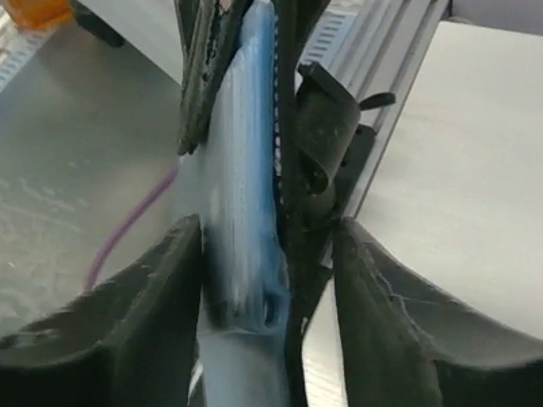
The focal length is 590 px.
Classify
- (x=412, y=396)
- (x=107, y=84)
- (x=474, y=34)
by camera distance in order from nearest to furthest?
(x=412, y=396)
(x=474, y=34)
(x=107, y=84)

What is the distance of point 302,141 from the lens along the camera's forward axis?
39.5 centimetres

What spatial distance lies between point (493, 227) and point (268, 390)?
41.6cm

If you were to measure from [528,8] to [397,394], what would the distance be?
643mm

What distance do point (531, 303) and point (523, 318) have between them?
0.57 inches

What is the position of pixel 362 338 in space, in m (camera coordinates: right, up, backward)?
(0.015, -0.023, -0.101)

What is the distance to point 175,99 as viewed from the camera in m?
0.640

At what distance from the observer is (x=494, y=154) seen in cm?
52.6

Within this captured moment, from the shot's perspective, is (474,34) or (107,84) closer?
(474,34)

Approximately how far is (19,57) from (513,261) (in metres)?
0.619

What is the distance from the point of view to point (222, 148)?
0.421 feet

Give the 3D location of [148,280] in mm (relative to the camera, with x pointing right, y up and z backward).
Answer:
(-21, -13, -101)

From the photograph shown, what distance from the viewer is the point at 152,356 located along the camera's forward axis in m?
0.086

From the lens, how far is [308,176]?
411mm

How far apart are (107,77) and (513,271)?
48.5 cm

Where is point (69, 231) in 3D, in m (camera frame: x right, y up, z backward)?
(-0.195, -0.027, -0.568)

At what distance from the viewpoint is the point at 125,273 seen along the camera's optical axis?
0.343ft

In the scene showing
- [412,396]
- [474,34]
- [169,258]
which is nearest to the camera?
[412,396]

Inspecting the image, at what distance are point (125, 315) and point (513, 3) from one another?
64.5 centimetres

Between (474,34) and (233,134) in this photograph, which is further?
(474,34)

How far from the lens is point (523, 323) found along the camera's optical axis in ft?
1.453

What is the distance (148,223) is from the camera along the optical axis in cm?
55.5

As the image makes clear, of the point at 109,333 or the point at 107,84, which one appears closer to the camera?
the point at 109,333
